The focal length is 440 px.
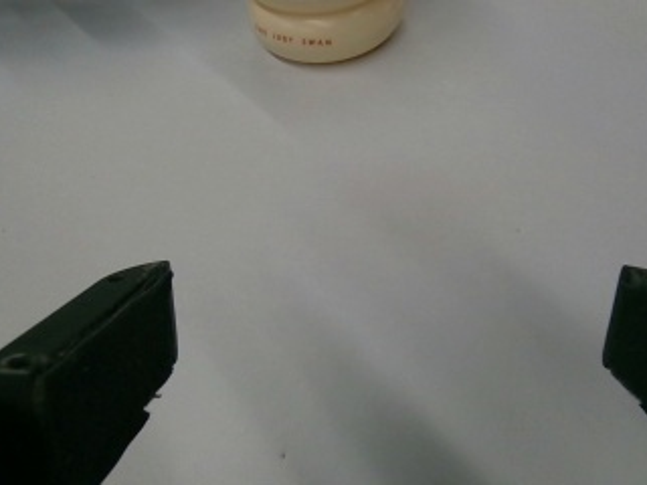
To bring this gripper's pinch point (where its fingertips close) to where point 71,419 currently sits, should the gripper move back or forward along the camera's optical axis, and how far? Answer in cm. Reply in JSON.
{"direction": "back", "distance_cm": 5.1}

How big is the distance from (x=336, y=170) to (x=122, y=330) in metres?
0.17

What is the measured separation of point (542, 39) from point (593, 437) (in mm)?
234

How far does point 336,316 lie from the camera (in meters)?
0.18

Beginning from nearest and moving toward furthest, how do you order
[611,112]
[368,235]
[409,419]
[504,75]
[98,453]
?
[98,453]
[409,419]
[368,235]
[611,112]
[504,75]

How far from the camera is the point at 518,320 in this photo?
0.554ft

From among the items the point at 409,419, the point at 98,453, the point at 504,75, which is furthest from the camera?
the point at 504,75

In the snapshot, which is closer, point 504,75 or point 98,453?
point 98,453

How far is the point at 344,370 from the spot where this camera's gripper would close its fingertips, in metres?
0.07

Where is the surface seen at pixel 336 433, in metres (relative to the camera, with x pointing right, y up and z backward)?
(0.005, -0.068, -0.156)

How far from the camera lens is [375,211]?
21.0 centimetres

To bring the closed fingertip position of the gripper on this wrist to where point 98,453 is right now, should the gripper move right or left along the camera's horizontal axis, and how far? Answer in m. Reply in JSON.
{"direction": "left", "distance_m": 0.048}

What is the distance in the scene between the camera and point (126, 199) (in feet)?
0.78

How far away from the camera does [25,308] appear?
20.8 cm

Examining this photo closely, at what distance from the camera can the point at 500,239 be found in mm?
190

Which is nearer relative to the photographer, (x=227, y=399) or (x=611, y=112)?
(x=227, y=399)

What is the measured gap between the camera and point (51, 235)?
23.2cm

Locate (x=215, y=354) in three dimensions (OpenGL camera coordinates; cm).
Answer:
(-4.4, -4.5, -18.0)

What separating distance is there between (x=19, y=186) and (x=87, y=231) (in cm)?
6.5

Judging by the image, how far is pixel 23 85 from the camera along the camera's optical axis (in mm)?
316

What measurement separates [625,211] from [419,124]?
0.11 m

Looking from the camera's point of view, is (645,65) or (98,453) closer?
(98,453)

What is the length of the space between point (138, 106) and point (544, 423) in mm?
280

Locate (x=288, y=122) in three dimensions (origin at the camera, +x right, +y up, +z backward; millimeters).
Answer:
(-20, 69, -255)

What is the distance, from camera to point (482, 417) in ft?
0.50

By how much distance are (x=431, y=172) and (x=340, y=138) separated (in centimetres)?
5.5

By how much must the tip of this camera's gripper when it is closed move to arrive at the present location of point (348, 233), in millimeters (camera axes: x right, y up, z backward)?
(-2, 11, -93)
